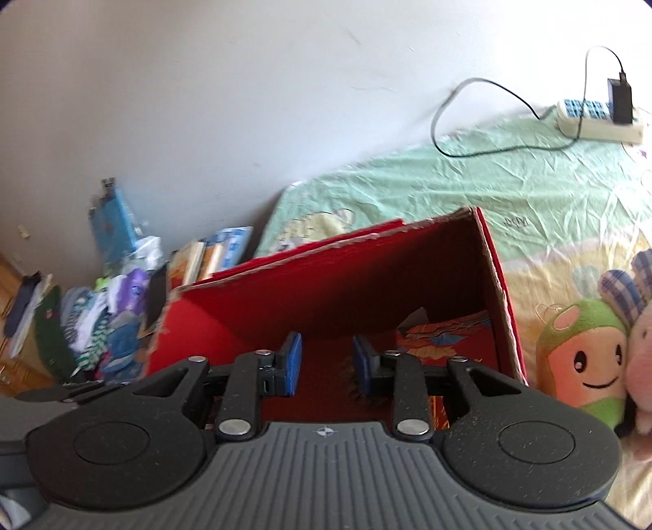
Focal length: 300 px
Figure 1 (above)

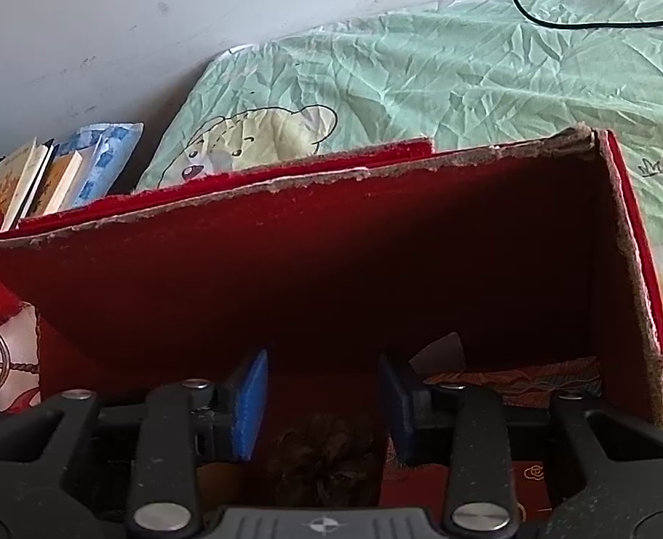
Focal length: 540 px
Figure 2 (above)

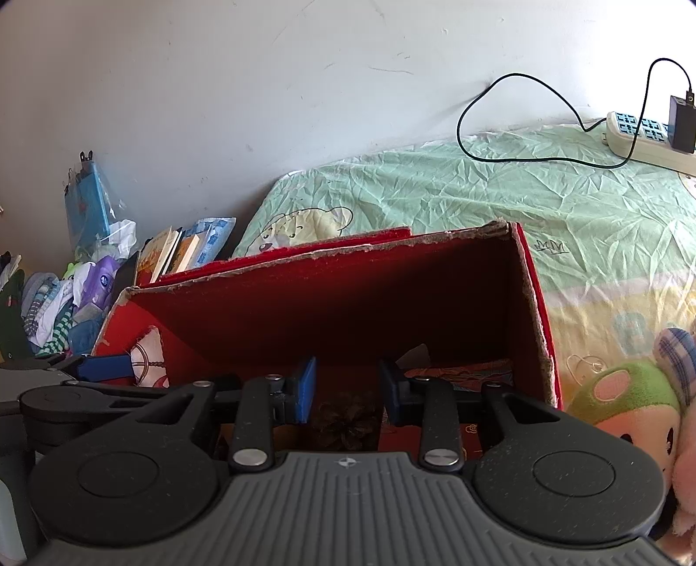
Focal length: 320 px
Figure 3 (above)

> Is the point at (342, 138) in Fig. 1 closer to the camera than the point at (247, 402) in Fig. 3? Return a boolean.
false
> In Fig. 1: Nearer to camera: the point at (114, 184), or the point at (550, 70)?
point at (550, 70)
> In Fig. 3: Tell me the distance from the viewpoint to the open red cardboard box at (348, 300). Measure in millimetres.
195
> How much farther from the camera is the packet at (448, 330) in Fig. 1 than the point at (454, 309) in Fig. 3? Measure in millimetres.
44
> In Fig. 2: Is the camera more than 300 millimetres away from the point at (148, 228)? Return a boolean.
false
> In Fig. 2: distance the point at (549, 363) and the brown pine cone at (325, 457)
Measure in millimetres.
92
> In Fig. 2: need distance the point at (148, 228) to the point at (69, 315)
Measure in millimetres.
116
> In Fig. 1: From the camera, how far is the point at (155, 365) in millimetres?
247
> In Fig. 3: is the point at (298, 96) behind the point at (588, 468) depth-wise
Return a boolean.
true
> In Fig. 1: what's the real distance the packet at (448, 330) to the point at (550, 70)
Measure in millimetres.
508
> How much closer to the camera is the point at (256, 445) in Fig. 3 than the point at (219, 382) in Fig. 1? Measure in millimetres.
24
